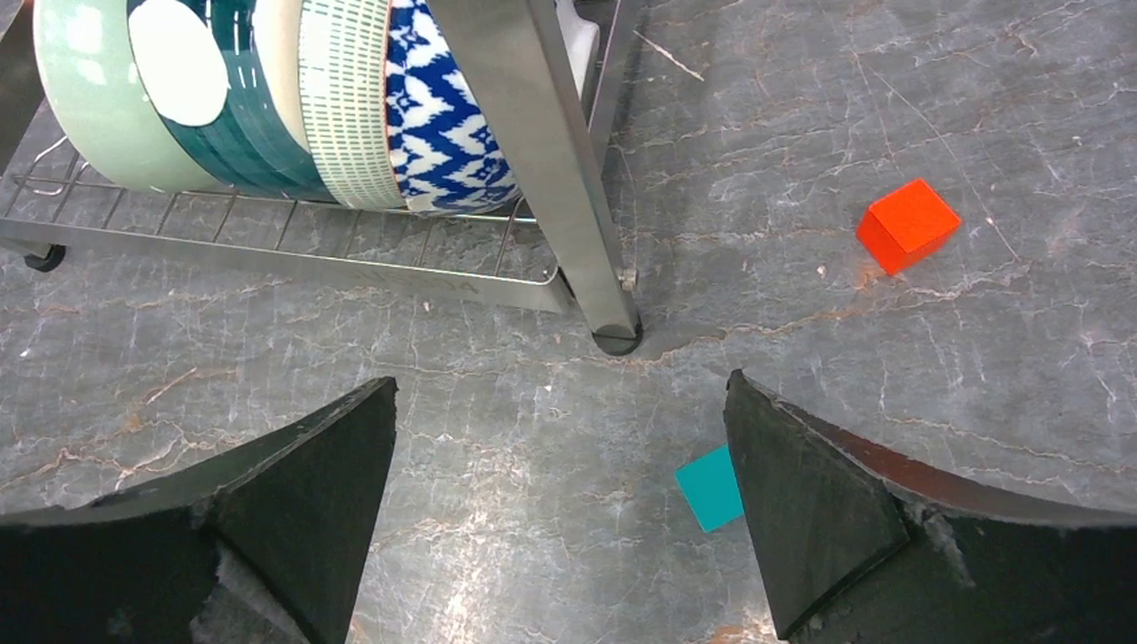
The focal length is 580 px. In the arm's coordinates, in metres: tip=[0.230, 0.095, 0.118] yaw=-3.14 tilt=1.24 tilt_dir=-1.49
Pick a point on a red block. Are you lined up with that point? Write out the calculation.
Red block: at (909, 224)
Going straight down, the gripper lands at: (621, 447)
Offset right in the image ≈ 0.122 m
Offset up in the image ≈ 0.081 m
Image right, in the arm's axes = (cos(yaw), sin(yaw)) = (cos(-3.14), sin(-3.14)) = (-1.000, -0.002)
Image up, in the arm's axes = (-sin(yaw), cos(yaw)) = (0.002, -1.000)
Move = offset right × image right + offset up × image up = 0.122 × (-1.000, -0.002) + 0.081 × (0.002, -1.000) = (-0.122, -0.081) m
Target = tip + move = (0.230, 0.095) + (-0.122, -0.081) = (0.108, 0.014) m
Length of the move = √((-0.122)² + (-0.081)²) = 0.146 m
Lined up (within 0.02 m)? 0.146 ≥ 0.02, so no
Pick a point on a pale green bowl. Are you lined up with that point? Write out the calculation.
Pale green bowl: at (120, 137)
Going straight down, the gripper lands at: (621, 447)
Offset right in the image ≈ -0.175 m
Offset up in the image ≈ 0.107 m
Image right, in the arm's axes = (cos(yaw), sin(yaw)) = (cos(-3.14), sin(-3.14)) = (-1.000, -0.002)
Image up, in the arm's axes = (-sin(yaw), cos(yaw)) = (0.002, -1.000)
Move = offset right × image right + offset up × image up = -0.175 × (-1.000, -0.002) + 0.107 × (0.002, -1.000) = (0.175, -0.107) m
Target = tip + move = (0.230, 0.095) + (0.175, -0.107) = (0.405, -0.012) m
Length of the move = √(0.175² + (-0.107)²) = 0.205 m
Lined up (within 0.02 m)? 0.205 ≥ 0.02, so no
